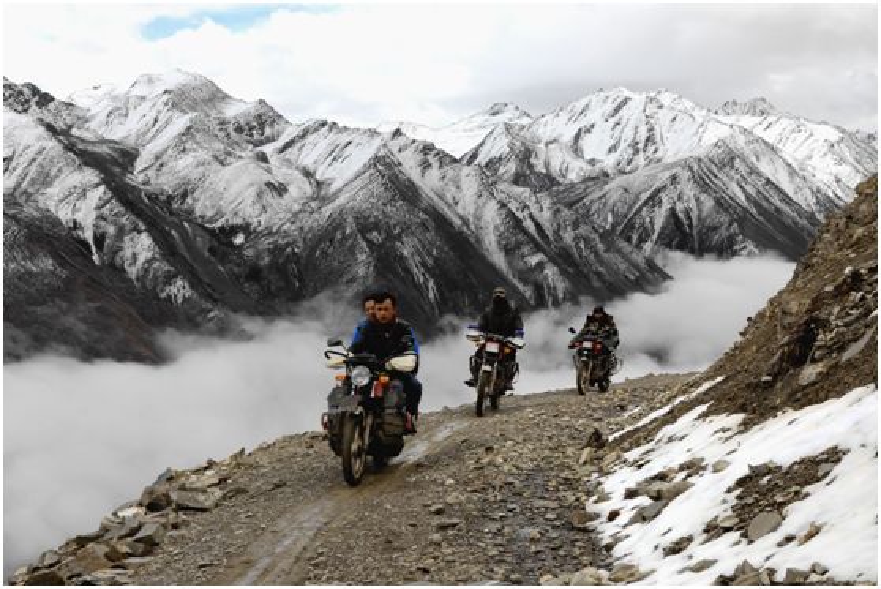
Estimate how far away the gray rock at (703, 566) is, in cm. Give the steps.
Edges: (689, 570), (717, 559)
True size ~ 24.0 cm
Size in pixels = sqrt((717 - 689)**2 + (570 - 559)**2) = 30 px
Focal length ~ 960 px
Depth = focal length * true size / size in pixels = 960 * 24.0 / 30 = 768.0 cm
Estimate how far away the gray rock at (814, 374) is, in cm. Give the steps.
Edges: (797, 380), (828, 363)
True size ~ 39.2 cm
Size in pixels = sqrt((828 - 797)**2 + (380 - 363)**2) = 35 px
Depth = focal length * true size / size in pixels = 960 * 39.2 / 35 = 1075.2 cm
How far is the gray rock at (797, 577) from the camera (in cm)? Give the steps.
Edges: (784, 575), (809, 577)
True size ~ 16.9 cm
Size in pixels = sqrt((809 - 784)**2 + (577 - 575)**2) = 25 px
Depth = focal length * true size / size in pixels = 960 * 16.9 / 25 = 649.0 cm
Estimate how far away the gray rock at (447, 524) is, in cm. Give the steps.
Edges: (434, 524), (461, 522)
True size ~ 30.5 cm
Size in pixels = sqrt((461 - 434)**2 + (524 - 522)**2) = 27 px
Depth = focal length * true size / size in pixels = 960 * 30.5 / 27 = 1084.4 cm
